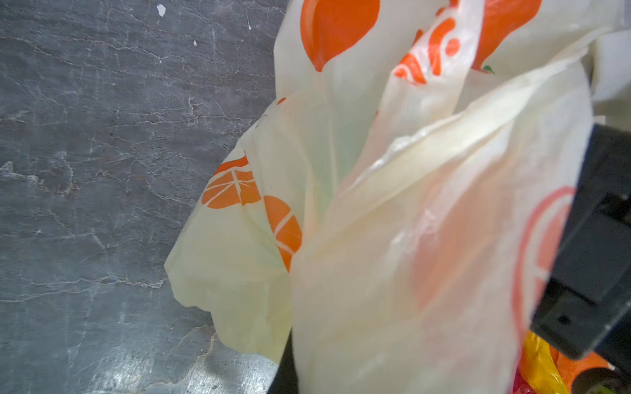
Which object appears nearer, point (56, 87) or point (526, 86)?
point (526, 86)

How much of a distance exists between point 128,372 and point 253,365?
0.078 metres

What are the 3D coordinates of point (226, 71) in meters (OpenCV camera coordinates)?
(-0.078, -0.104, 0.197)

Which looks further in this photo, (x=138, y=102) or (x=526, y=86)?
(x=138, y=102)

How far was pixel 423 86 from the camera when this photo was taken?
50 millimetres

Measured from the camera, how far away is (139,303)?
0.502 feet

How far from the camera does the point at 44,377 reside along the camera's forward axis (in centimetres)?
13.2

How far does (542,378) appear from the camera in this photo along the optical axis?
20.7cm

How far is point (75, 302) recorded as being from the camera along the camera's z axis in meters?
0.141

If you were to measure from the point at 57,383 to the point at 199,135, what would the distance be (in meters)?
0.165

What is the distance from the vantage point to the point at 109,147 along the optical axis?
0.158m

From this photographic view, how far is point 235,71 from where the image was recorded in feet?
0.658

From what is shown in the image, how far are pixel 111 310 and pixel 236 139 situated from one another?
13.8 cm

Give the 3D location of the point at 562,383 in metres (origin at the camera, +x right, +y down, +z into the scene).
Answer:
(0.210, 0.148, 0.202)

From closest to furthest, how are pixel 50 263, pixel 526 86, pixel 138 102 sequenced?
pixel 526 86, pixel 50 263, pixel 138 102

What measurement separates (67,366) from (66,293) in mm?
39

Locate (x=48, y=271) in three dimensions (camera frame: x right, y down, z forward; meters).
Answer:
(-0.162, 0.042, 0.138)

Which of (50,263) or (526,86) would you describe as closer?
(526,86)

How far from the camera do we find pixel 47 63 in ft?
0.494

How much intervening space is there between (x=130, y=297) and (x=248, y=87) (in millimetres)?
174

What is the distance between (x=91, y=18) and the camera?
16.4cm

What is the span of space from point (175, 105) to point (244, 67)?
69 mm

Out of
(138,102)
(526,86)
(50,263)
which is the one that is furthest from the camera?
(138,102)
